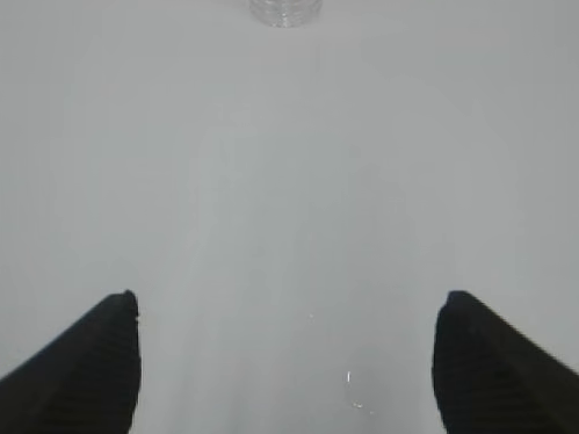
Prompt: From the camera's point of view, is the spot at pixel (275, 367) more than 0.7 meters away? Write 1 for yes and 0 for no.
Response: 0

Prompt: From the camera's point of view, is the spot at pixel (46, 86) more than 1 meter away? Write 1 for yes and 0 for no.
Response: 0

Prompt: From the camera's point of view, is the spot at pixel (304, 405) more than 0.2 meters away? Write 1 for yes and 0 for no.
Response: 1

Prompt: From the camera's point of view, is the spot at pixel (478, 390) more than 0.15 meters away? Write 1 for yes and 0 for no.
Response: 0

Prompt: From the camera's point of view, is the spot at pixel (156, 82) more than 0.62 meters away? Write 1 for yes and 0 for no.
Response: 0

